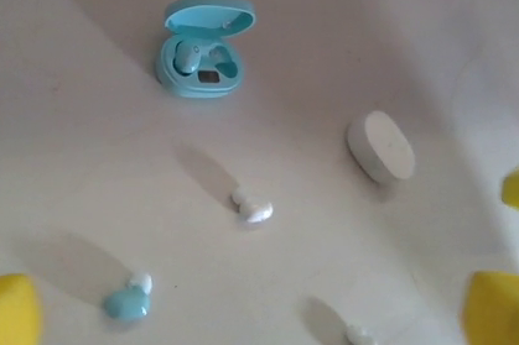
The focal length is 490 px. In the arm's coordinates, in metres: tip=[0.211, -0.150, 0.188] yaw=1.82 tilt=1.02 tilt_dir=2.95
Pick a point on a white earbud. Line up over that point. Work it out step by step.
White earbud: pixel (254, 209)
Going straight down, the gripper lands at: (37, 324)
Offset right in the picture: about 0.114 m
Offset up in the picture: about 0.067 m
Picture right, in the arm's axes = (cos(yaw), sin(yaw)) = (cos(1.82), sin(1.82)) = (-0.247, 0.969)
Picture up, in the arm's axes = (-sin(yaw), cos(yaw)) = (-0.969, -0.247)
Move = offset right * picture right + offset up * picture up = 0.114 * (-0.247, 0.969) + 0.067 * (-0.969, -0.247) = (-0.093, 0.094) m
Goal = tip + move = (0.211, -0.150) + (-0.093, 0.094) = (0.118, -0.056) m
Distance to move = sqrt((-0.093)^2 + 0.094^2) = 0.132 m
Already lined up (within 0.02 m)? 0.132 >= 0.02, so no
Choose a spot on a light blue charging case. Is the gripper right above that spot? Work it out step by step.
Light blue charging case: pixel (201, 21)
Going straight down, the gripper lands at: (37, 324)
Offset right in the picture: about 0.060 m
Offset up in the picture: about 0.171 m
Picture right, in the arm's axes = (cos(yaw), sin(yaw)) = (cos(1.82), sin(1.82)) = (-0.247, 0.969)
Picture up, in the arm's axes = (-sin(yaw), cos(yaw)) = (-0.969, -0.247)
Move = offset right * picture right + offset up * picture up = 0.060 * (-0.247, 0.969) + 0.171 * (-0.969, -0.247) = (-0.181, 0.016) m
Goal = tip + move = (0.211, -0.150) + (-0.181, 0.016) = (0.030, -0.134) m
Distance to move = sqrt((-0.181)^2 + 0.016^2) = 0.182 m
Lined up (within 0.02 m)? 0.182 >= 0.02, so no
